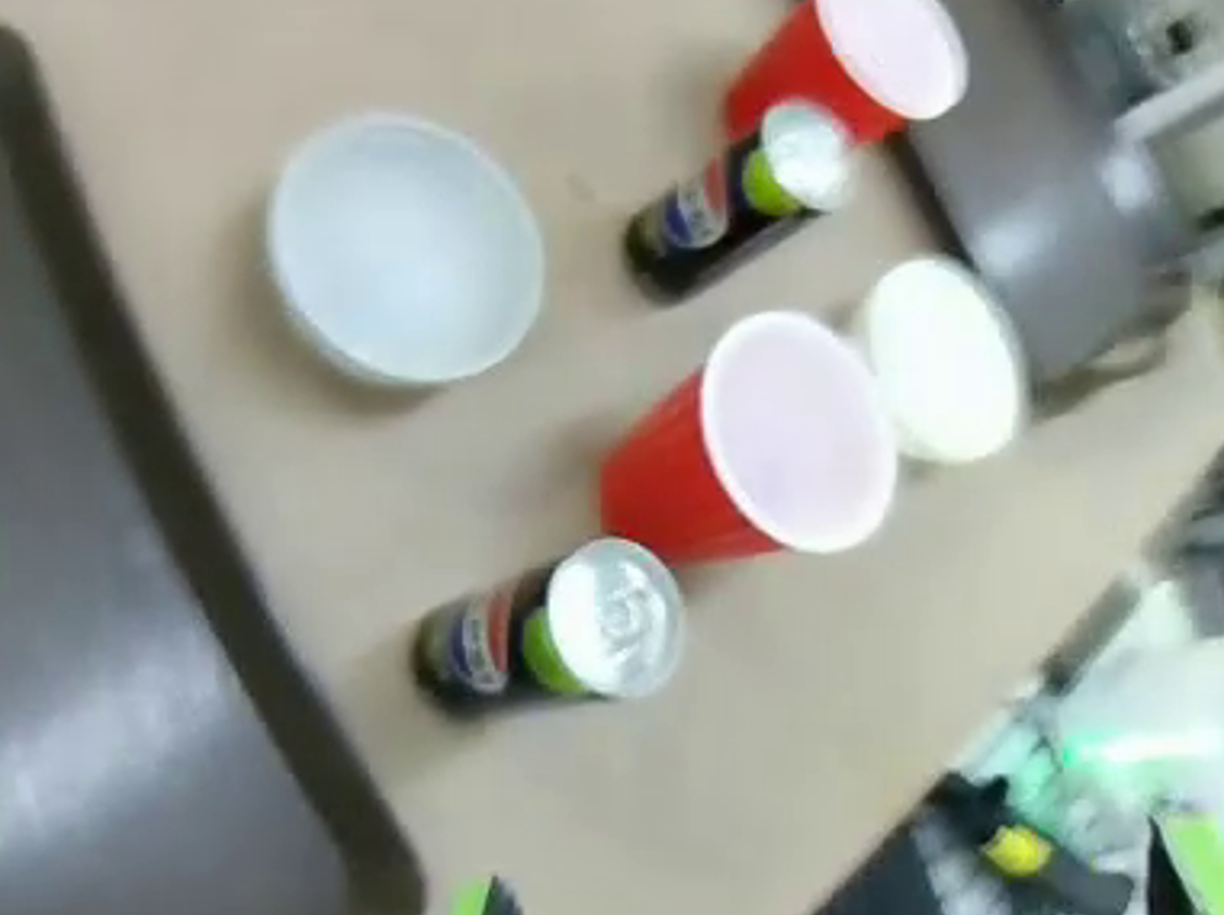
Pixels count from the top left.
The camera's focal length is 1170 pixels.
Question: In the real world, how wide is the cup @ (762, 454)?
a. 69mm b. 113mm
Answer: b

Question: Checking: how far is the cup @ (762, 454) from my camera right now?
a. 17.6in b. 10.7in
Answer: a

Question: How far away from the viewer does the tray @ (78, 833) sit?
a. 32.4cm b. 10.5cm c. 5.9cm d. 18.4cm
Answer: a

